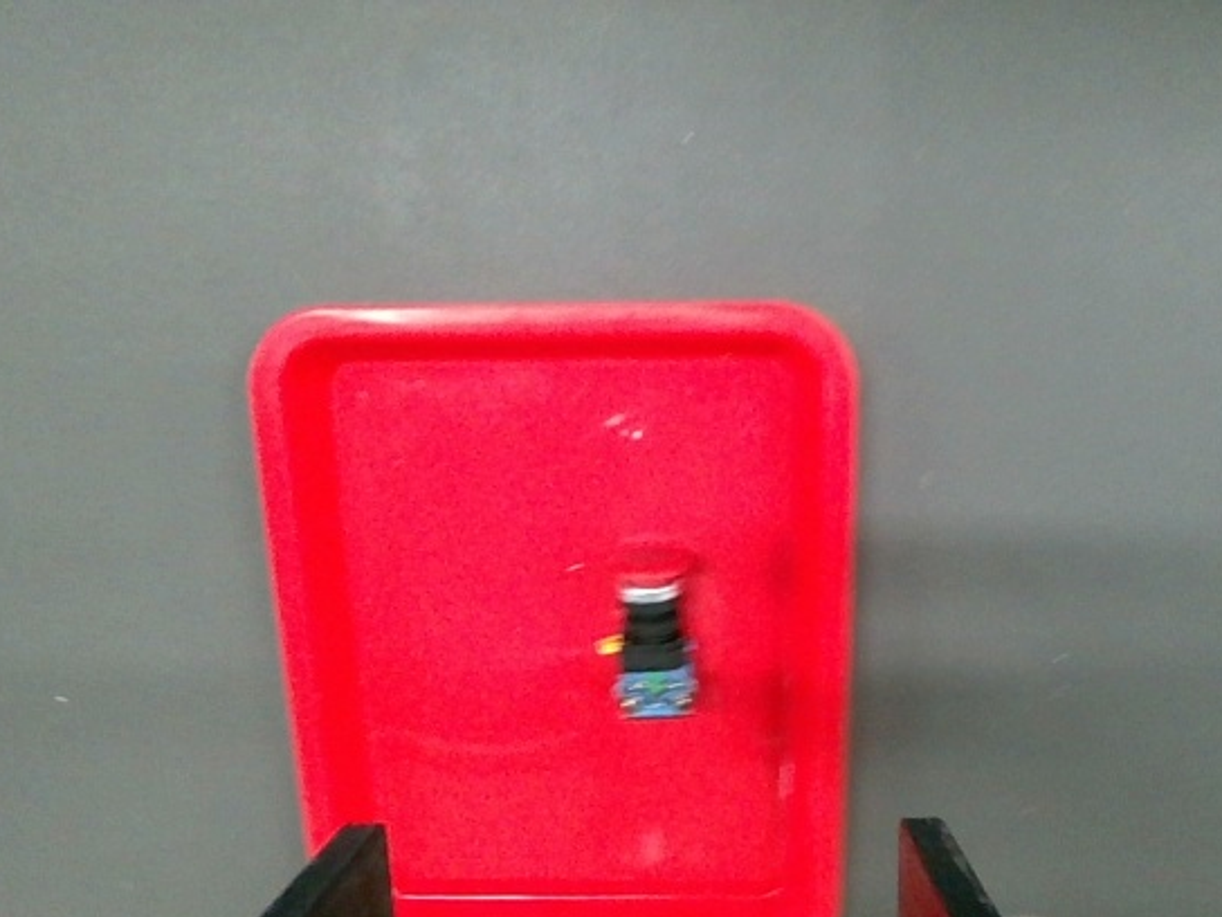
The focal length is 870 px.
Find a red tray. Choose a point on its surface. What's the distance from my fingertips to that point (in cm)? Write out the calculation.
Where the fingertips would meet: at (648, 878), depth ≈ 16.4 cm
Red tray: at (360, 565), depth ≈ 42.2 cm
Ahead = object depth - fingertip depth = 42.2 - 16.4 = 25.8 cm
Right of the fingertips ≈ -15.6 cm
Down from the fingertips ≈ -5.4 cm
Straight-line distance = sqrt(ahead^2 + right^2 + down^2) = sqrt(25.8^2 + (-15.6)^2 + (-5.4)^2) = 30.6 cm
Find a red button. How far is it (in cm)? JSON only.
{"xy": [654, 630], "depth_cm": 40.5}
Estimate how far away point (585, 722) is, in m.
0.444
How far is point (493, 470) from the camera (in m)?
0.411
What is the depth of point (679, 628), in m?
0.408
